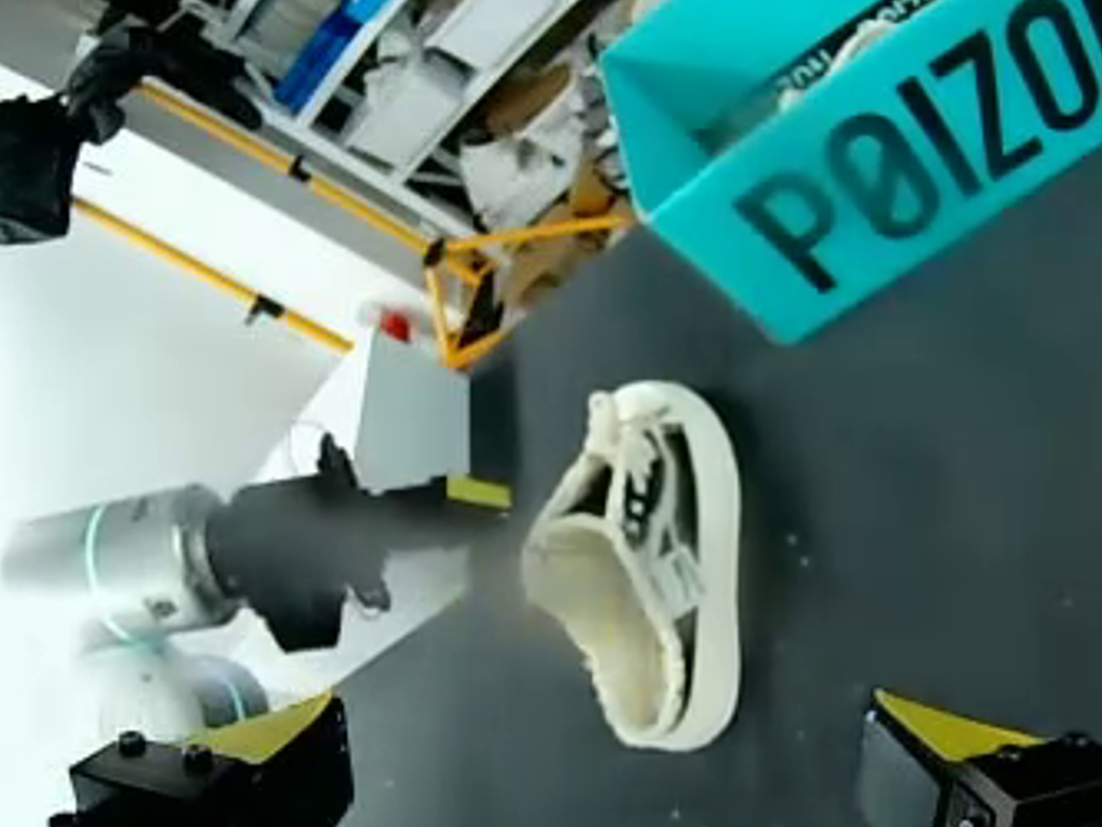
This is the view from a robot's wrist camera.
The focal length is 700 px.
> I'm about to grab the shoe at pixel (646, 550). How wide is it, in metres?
Around 0.138 m, I'd say.
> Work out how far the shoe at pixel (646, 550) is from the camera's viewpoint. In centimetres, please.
That's 40.0 cm.
